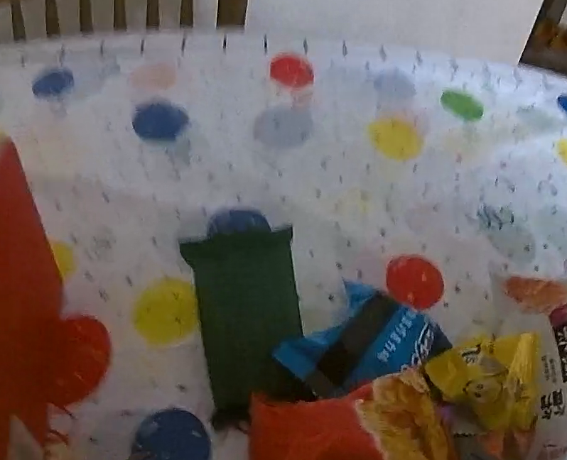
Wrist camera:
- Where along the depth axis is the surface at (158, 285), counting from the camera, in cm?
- 28.4 centimetres
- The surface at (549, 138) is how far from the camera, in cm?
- 43.3 centimetres
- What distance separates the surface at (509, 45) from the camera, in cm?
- 118.5 centimetres
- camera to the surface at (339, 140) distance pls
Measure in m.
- 0.386 metres
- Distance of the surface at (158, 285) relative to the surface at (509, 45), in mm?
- 1203 millimetres
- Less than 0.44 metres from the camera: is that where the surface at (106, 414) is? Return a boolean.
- true
